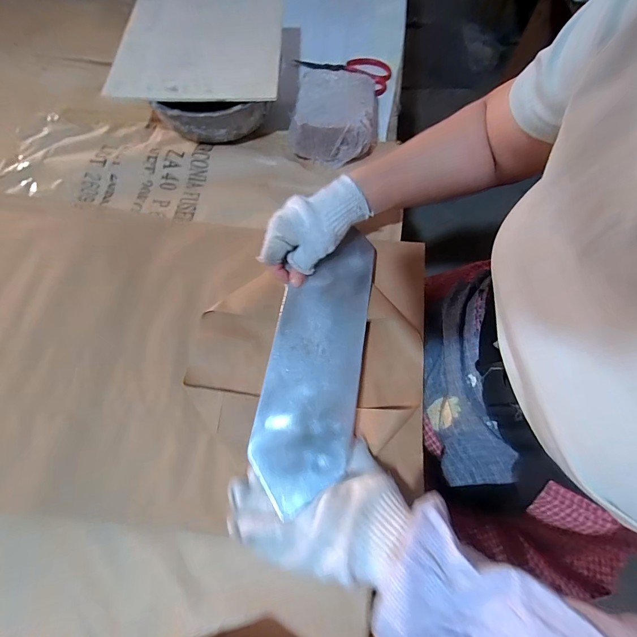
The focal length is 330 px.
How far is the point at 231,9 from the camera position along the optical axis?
0.558 m

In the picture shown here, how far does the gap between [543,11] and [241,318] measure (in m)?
1.634

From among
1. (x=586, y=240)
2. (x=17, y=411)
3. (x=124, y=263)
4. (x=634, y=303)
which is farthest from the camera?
(x=124, y=263)

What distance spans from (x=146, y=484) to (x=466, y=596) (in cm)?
29.8

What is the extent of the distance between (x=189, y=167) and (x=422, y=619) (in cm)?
58.7

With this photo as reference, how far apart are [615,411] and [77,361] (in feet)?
1.538

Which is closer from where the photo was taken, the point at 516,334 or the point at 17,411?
the point at 516,334

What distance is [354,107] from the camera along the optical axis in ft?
1.556

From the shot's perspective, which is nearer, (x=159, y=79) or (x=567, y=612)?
(x=567, y=612)

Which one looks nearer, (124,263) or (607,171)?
(607,171)

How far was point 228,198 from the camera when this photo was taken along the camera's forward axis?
0.483 meters

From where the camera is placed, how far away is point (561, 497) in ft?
1.063

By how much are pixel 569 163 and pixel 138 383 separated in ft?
1.394

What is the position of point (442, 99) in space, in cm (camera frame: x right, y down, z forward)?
(64.4, -114.3, 171.7)

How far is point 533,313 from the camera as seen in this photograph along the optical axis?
0.227 meters

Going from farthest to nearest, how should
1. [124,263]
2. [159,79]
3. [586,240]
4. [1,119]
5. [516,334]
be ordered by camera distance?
[1,119] > [159,79] > [124,263] > [516,334] > [586,240]

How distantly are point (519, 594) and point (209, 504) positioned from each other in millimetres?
265

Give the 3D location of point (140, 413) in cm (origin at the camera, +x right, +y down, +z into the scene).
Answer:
(-19.0, 10.2, 35.1)

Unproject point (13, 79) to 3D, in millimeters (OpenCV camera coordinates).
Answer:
(-578, -453, 624)

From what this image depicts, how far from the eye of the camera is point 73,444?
338mm

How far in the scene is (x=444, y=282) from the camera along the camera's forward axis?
0.519 m

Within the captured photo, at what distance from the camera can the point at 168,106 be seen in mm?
454

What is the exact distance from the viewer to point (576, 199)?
20.7cm
